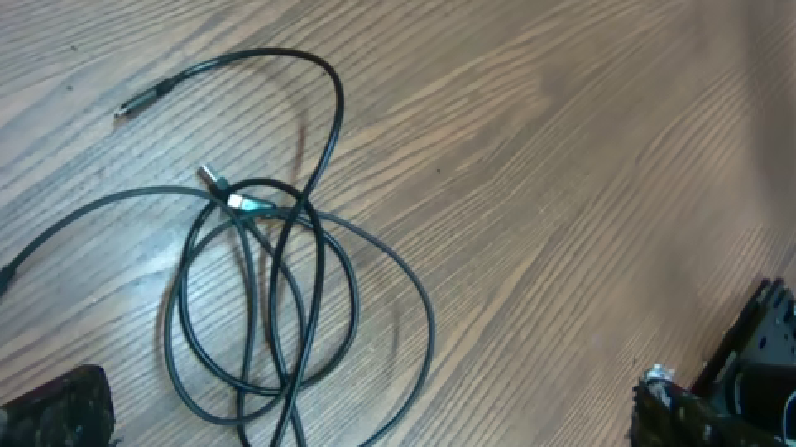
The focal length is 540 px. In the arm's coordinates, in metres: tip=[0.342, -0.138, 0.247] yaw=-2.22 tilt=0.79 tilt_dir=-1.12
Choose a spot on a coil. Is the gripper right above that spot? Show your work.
Coil: pixel (245, 202)
Where the gripper would land: (197, 353)
Offset right in the picture ≈ 0.022 m
Offset up in the picture ≈ 0.093 m
Picture right, in the arm's axes = (cos(yaw), sin(yaw)) = (cos(-2.22), sin(-2.22)) = (-0.605, -0.797)
Picture up, in the arm's axes = (-sin(yaw), cos(yaw)) = (0.797, -0.605)
Move = offset right × picture right + offset up × picture up = 0.022 × (-0.605, -0.797) + 0.093 × (0.797, -0.605) = (0.061, -0.074) m
Target = tip + move = (0.342, -0.138) + (0.061, -0.074) = (0.403, -0.212) m
Distance to move = √(0.061² + (-0.074)²) = 0.096 m
Lined up (within 0.02 m)? 0.096 ≥ 0.02, so no
